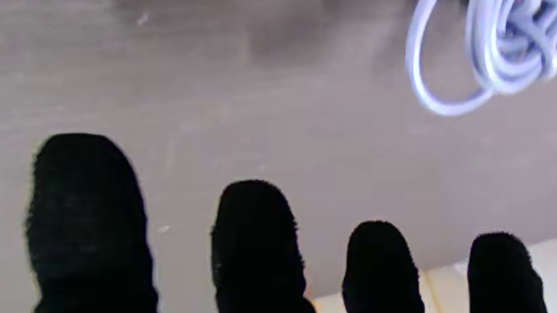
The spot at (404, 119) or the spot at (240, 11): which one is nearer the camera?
The spot at (240, 11)
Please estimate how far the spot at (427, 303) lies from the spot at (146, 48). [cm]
About 42.2 cm
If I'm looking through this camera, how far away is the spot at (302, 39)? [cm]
About 16.1 cm
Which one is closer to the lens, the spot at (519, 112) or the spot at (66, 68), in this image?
The spot at (66, 68)
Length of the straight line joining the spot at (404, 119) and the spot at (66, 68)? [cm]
About 11.7 cm
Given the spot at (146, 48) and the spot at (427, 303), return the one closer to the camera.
The spot at (146, 48)
